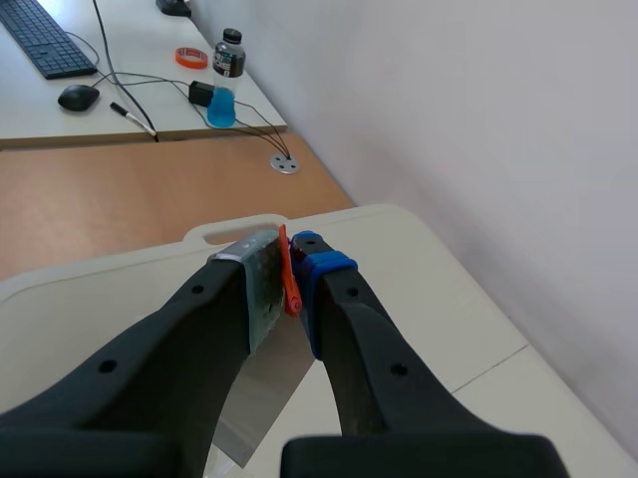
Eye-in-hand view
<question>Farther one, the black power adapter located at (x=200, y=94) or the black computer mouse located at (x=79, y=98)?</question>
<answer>the black power adapter</answer>
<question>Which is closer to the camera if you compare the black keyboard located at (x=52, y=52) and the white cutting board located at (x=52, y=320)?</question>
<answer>the white cutting board</answer>
